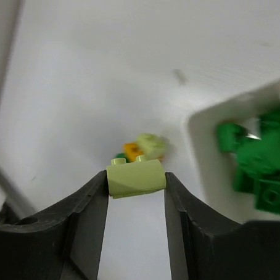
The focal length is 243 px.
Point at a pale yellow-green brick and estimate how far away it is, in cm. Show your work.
Position in the image: (135, 177)
Edge pixels: (107, 179), (164, 171)
Size in the image = sqrt((164 - 107)^2 + (179 - 171)^2) = 58 px
Actual size: about 3.1 cm
Distance = focal length * actual size / size in the image = 243 * 3.1 / 58 = 13.0 cm
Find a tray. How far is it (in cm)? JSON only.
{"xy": [193, 132], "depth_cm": 26.3}
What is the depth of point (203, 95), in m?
0.327
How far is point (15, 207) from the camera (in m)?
0.604
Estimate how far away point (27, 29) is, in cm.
59.4
